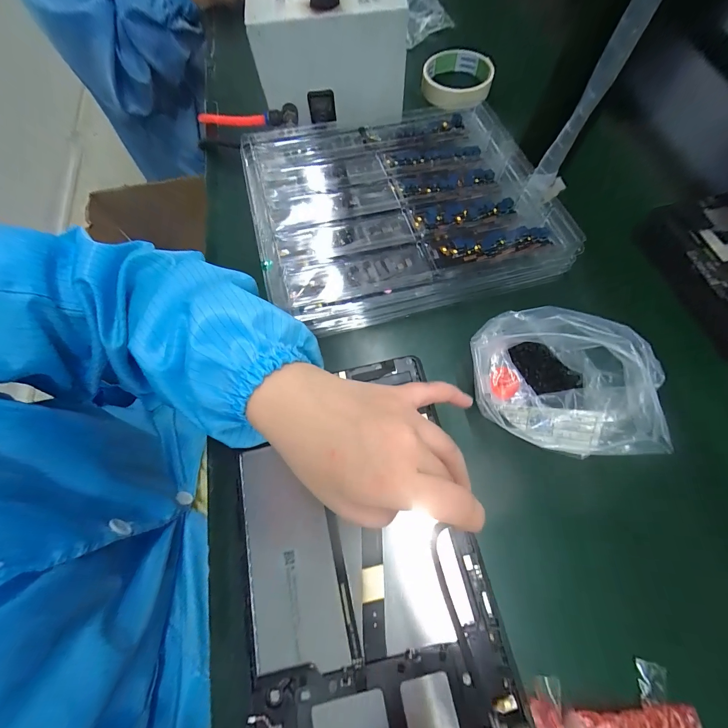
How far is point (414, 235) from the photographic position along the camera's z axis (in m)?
0.276

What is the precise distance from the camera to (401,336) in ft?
1.031

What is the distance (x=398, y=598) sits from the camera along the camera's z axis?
21.2cm

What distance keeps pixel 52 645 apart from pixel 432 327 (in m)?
0.352

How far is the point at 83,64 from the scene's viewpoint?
1.765ft

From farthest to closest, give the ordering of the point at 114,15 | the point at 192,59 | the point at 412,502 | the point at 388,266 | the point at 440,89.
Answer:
the point at 192,59 > the point at 114,15 > the point at 440,89 > the point at 388,266 > the point at 412,502

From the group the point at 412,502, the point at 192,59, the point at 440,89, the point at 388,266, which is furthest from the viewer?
the point at 192,59

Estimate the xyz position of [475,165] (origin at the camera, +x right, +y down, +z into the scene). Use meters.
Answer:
(0.117, -0.209, 0.332)

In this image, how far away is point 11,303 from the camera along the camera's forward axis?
189 mm

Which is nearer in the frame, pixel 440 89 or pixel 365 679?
pixel 365 679

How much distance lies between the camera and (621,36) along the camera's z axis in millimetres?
225

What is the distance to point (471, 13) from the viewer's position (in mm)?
432

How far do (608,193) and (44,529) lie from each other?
632 millimetres

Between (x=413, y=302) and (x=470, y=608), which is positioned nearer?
(x=470, y=608)

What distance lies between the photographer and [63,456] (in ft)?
0.752

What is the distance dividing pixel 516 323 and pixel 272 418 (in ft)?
0.592

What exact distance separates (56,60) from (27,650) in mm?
1783

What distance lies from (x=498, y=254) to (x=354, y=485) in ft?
0.786

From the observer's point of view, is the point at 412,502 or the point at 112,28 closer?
the point at 412,502

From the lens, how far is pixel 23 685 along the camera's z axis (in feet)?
0.577

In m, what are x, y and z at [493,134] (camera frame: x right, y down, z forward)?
(0.141, -0.250, 0.344)

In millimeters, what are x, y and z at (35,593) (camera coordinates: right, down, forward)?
(-200, 139, 192)

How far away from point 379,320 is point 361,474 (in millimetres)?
165
